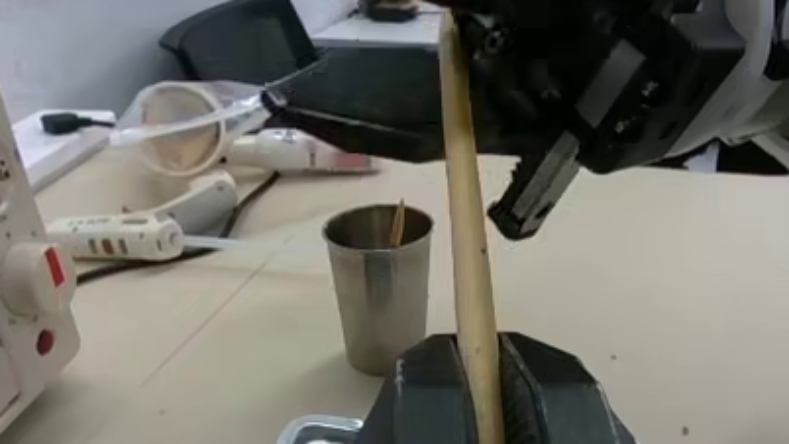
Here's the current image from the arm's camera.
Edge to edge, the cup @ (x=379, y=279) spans 5.0 cm.
